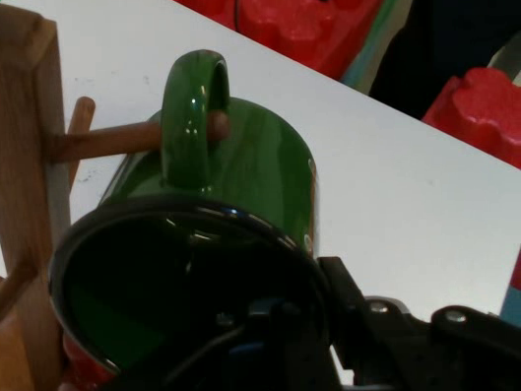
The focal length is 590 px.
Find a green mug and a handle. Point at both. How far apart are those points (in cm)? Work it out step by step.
Green mug: pixel (193, 210), depth ≈ 14.4 cm
Handle: pixel (196, 90), depth ≈ 15.1 cm
Difference across the image ≈ 3.0 cm
Depth difference = 15.1 - 14.4 = 0.7 cm
Distance = √(difference across the image² + depth difference²) = √(3.0² + 0.7²) = 3.1 cm
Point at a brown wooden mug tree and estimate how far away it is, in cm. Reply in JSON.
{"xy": [3, 358], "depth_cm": 41.5}
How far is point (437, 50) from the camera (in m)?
0.879
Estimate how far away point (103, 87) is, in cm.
62.0
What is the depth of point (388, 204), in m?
0.571
